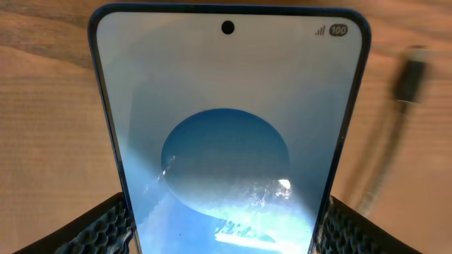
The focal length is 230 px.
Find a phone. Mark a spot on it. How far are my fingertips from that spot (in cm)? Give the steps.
Where the fingertips would meet: pixel (225, 208), depth ≈ 9.5 cm
Phone: pixel (229, 78), depth ≈ 6.5 cm
Ahead = object depth - fingertip depth = 6.5 - 9.5 = -3.0 cm
Right of the fingertips ≈ 0.2 cm
Down from the fingertips ≈ -4.7 cm
Total distance = sqrt(ahead^2 + right^2 + down^2) = sqrt((-3.0)^2 + 0.2^2 + (-4.7)^2) = 5.6 cm
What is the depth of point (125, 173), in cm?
7.9
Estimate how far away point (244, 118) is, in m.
0.07
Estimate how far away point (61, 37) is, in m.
0.11
